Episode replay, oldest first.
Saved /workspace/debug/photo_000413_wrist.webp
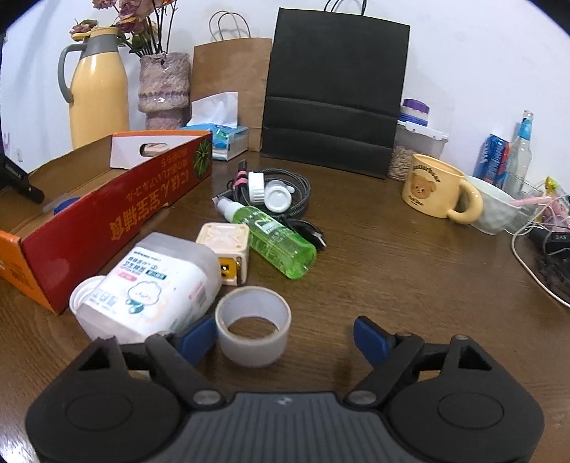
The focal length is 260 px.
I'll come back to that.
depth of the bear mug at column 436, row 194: 34.8 centimetres
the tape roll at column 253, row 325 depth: 16.9 centimetres
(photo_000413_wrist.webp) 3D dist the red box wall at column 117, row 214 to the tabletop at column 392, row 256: 27.7 centimetres
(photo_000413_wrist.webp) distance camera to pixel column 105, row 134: 40.0 centimetres
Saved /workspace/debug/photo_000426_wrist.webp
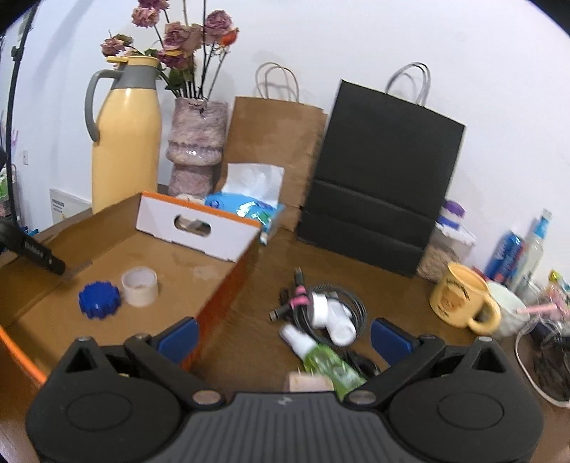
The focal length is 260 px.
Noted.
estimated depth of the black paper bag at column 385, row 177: 45.1 centimetres
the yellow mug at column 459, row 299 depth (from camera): 36.5 centimetres
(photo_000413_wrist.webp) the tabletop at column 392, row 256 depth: 26.5 centimetres
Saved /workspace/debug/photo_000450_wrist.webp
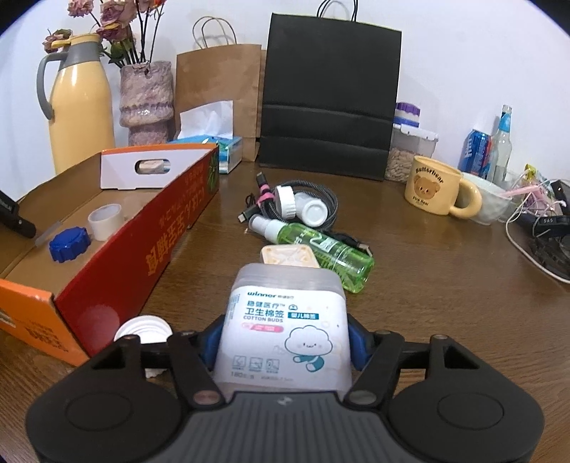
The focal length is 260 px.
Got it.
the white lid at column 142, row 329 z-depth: 14.7 centimetres
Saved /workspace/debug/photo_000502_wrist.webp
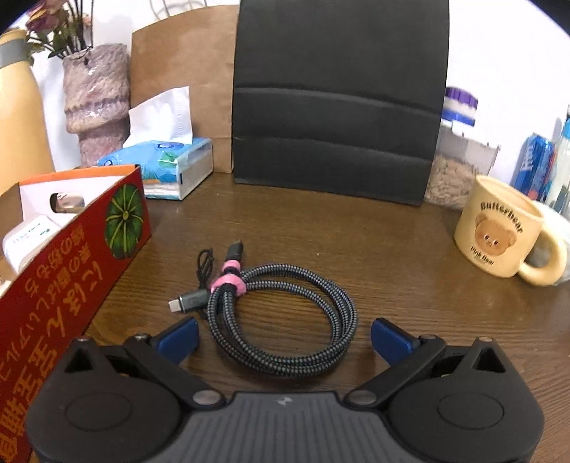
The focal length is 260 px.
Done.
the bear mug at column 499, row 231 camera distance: 19.4 centimetres
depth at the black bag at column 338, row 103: 26.7 centimetres
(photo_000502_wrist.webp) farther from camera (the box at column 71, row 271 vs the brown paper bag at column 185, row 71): the brown paper bag
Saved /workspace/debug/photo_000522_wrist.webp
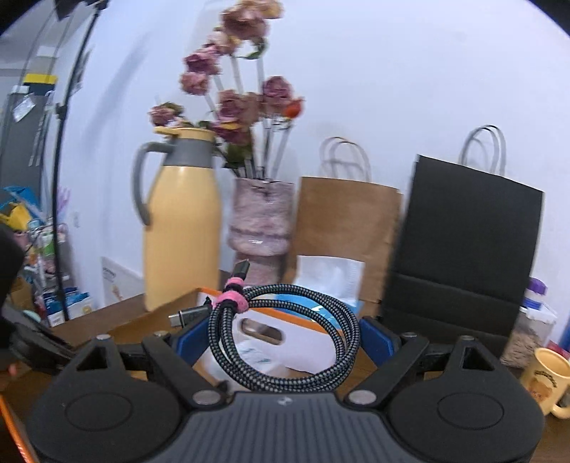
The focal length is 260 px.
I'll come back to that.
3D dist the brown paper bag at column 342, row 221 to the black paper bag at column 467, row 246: 23.9 centimetres
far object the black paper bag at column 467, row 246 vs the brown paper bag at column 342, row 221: the brown paper bag
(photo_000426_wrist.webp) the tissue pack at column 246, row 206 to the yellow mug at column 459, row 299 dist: 40.6 centimetres
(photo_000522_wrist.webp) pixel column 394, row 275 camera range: 42.0 centimetres
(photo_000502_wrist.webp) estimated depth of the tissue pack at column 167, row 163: 26.7 centimetres
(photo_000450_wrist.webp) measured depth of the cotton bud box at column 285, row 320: 10.6 centimetres
